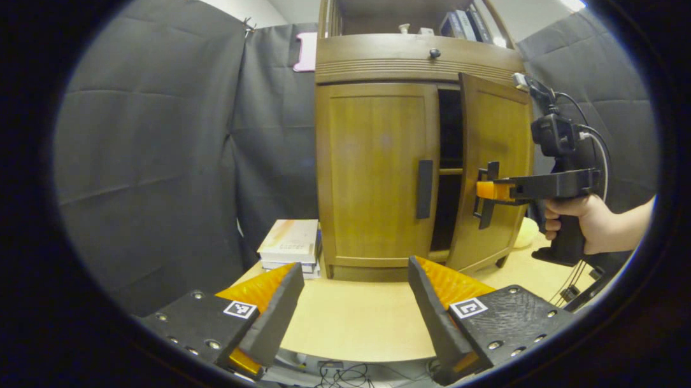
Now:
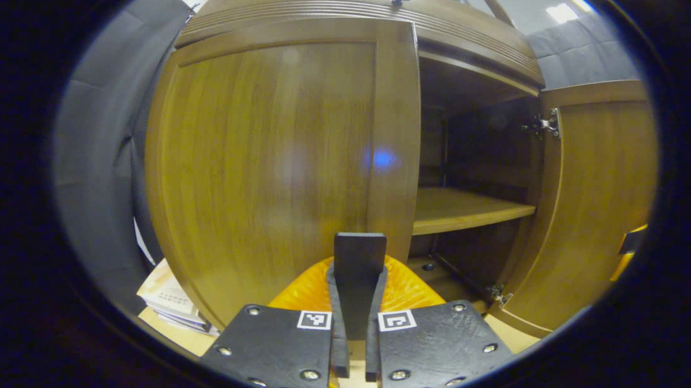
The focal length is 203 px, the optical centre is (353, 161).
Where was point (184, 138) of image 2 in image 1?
[348, 137]
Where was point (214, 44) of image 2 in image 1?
[350, 94]
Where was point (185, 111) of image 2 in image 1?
[345, 126]
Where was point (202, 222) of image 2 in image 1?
[357, 171]
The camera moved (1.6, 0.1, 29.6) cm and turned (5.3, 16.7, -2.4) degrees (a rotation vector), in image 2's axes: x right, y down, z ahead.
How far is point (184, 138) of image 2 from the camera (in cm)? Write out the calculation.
Same point in image 1: (348, 137)
Lens distortion: too large to triangulate
Depth ≈ 13.9 cm
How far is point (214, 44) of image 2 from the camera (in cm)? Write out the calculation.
Same point in image 1: (350, 94)
Lens distortion: too large to triangulate
Depth ≈ 13.8 cm
